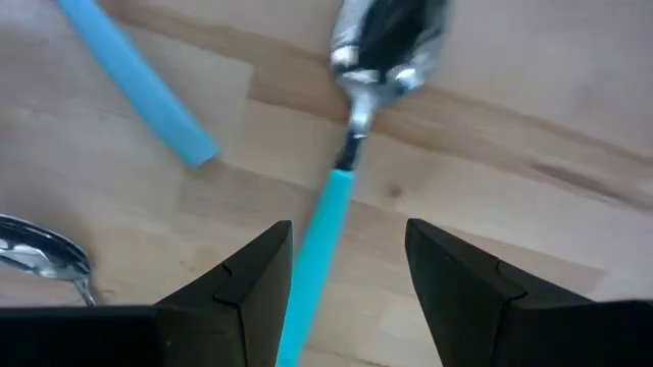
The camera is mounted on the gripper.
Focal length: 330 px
farther from camera: the spot at pixel (x=281, y=69) or the spot at pixel (x=216, y=245)?
a: the spot at pixel (x=281, y=69)
b: the spot at pixel (x=216, y=245)
Answer: b
farther from camera: the spot at pixel (x=140, y=20) or the spot at pixel (x=166, y=277)?
a: the spot at pixel (x=166, y=277)
b: the spot at pixel (x=140, y=20)
Answer: a
farther from camera: the spot at pixel (x=270, y=353) or the spot at pixel (x=58, y=96)?
a: the spot at pixel (x=58, y=96)
b: the spot at pixel (x=270, y=353)
Answer: a
